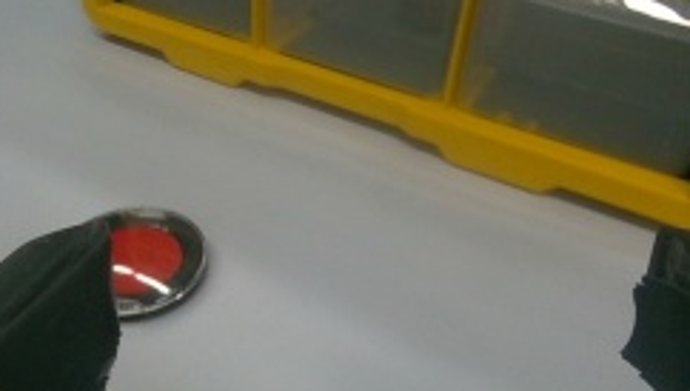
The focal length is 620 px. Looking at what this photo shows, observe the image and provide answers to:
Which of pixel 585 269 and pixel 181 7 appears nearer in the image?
pixel 585 269

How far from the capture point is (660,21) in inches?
10.05

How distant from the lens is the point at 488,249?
0.931 ft

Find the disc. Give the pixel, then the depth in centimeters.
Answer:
[152, 261], 24.9 centimeters

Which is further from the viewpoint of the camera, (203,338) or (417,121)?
(417,121)

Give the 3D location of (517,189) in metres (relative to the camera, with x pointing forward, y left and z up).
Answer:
(0.323, -0.088, 0.003)

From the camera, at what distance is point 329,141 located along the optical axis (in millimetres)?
344

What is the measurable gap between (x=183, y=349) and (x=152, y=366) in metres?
0.013

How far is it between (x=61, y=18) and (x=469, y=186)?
323 mm

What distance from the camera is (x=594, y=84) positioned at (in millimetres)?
291

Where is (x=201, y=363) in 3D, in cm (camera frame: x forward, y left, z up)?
(22.1, 5.2, -6.1)

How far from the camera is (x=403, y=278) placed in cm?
26.5

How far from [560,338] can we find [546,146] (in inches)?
4.09

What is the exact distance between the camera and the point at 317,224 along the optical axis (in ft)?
0.945

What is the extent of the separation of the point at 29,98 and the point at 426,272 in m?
0.253

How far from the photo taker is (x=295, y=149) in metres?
0.335

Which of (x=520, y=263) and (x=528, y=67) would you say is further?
(x=528, y=67)

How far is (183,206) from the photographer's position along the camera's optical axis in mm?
290
